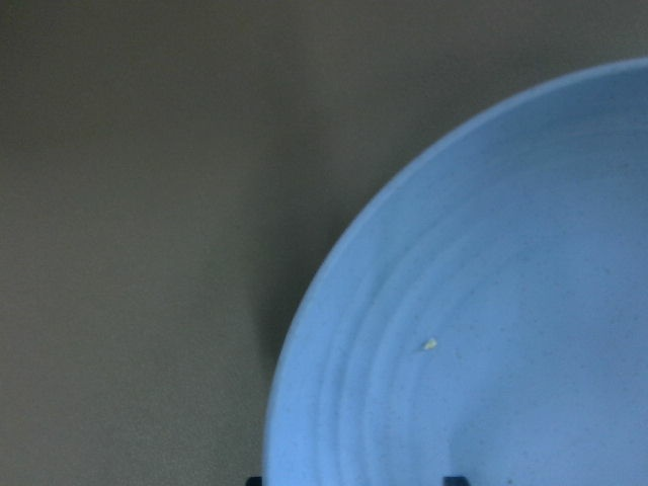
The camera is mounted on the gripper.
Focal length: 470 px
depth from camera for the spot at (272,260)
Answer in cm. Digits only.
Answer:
15.4
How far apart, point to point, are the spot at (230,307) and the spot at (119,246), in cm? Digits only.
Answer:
4.1
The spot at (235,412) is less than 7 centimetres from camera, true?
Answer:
No
